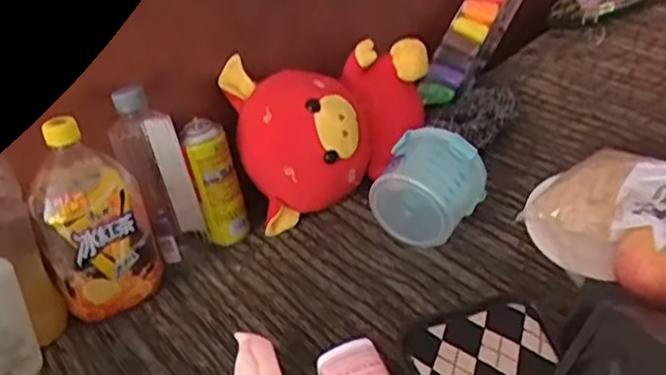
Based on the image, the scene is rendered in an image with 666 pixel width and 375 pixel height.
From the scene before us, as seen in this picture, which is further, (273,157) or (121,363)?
(273,157)

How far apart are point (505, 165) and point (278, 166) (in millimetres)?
258

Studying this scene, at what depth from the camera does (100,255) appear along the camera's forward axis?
66.0 centimetres

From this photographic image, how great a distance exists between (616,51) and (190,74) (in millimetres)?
527

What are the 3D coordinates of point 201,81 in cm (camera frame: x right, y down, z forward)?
(-14.4, -11.6, 76.6)

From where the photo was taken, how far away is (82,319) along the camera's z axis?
0.69m

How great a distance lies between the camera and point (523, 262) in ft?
2.19

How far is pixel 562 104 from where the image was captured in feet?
2.78

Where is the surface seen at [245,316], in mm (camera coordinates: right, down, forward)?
(-85, 124, 675)

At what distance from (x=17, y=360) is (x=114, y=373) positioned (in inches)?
3.27

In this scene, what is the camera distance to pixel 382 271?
69.6cm

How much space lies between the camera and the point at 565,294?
62.3cm

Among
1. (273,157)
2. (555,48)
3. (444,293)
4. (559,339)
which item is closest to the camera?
(559,339)

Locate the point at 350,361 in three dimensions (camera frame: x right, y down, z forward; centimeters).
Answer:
(1.4, 13.9, 55.8)

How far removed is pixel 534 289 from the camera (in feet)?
2.10

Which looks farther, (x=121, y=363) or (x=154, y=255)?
(x=154, y=255)

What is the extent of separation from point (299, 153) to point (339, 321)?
0.597 ft

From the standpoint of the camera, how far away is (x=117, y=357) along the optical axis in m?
0.65

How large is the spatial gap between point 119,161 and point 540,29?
2.002 feet

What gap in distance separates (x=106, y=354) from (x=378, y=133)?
0.37m

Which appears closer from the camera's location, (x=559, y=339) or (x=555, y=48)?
(x=559, y=339)

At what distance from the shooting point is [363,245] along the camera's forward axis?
0.73m

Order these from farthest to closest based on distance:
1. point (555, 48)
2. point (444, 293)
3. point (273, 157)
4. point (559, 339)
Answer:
point (555, 48)
point (273, 157)
point (444, 293)
point (559, 339)
